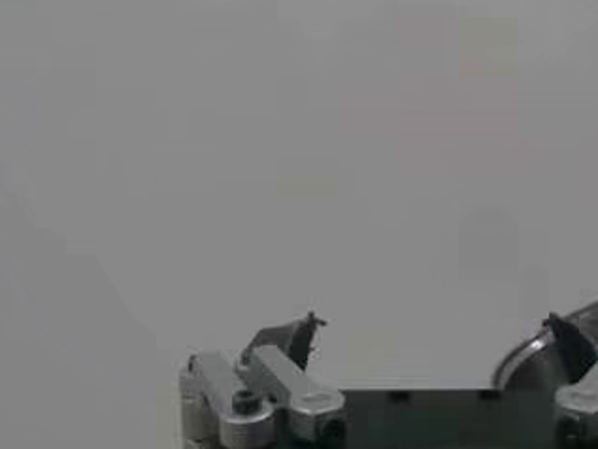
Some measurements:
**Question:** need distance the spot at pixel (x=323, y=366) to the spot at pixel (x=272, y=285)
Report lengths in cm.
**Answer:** approximately 10.2 cm

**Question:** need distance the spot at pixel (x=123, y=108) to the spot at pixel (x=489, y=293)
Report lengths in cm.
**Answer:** approximately 43.3 cm

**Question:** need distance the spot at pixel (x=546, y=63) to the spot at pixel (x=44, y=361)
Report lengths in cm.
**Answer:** approximately 61.9 cm

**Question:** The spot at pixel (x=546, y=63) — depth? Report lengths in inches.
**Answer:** approximately 25.1 in

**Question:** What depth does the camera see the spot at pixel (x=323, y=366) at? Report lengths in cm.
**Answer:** approximately 67.7 cm

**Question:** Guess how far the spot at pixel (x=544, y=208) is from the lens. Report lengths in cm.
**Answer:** approximately 64.7 cm

